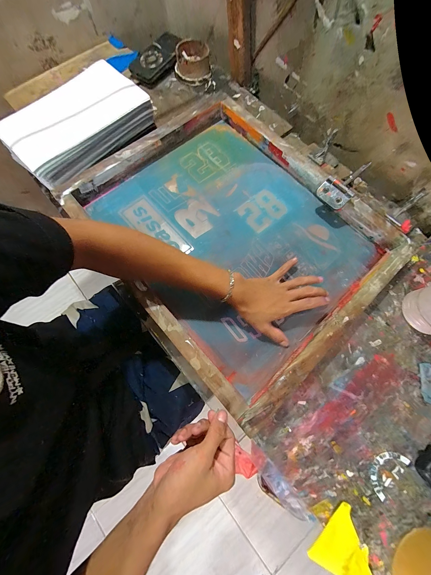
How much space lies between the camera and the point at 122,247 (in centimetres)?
28.5

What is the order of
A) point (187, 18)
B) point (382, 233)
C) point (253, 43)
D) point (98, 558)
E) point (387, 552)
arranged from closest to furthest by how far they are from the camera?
point (98, 558) → point (387, 552) → point (382, 233) → point (253, 43) → point (187, 18)

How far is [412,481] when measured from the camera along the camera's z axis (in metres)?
0.335

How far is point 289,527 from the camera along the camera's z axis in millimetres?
840

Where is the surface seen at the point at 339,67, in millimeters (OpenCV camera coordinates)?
(251, -445, 442)

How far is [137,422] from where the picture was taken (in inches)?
15.46

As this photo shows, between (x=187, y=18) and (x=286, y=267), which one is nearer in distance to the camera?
(x=286, y=267)

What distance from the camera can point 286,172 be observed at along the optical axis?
0.502 meters

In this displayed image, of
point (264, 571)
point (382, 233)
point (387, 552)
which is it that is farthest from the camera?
point (264, 571)

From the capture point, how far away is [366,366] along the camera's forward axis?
1.253 feet

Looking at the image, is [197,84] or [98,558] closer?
[98,558]

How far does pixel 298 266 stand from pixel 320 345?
0.515ft

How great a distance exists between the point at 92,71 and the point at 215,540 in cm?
151.5

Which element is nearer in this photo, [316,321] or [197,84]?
[316,321]

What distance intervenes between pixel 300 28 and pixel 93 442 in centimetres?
87.0

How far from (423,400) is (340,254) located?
11.19 inches

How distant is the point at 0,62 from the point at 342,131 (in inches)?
33.96

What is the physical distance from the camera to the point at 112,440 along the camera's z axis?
35.9cm

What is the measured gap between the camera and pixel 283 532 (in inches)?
33.09

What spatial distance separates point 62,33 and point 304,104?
715 mm

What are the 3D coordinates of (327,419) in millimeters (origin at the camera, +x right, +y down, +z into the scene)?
(182, 216, 356)

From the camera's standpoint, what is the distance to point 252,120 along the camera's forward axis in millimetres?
500

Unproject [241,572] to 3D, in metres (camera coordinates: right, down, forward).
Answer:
(0.098, 1.075, 0.826)
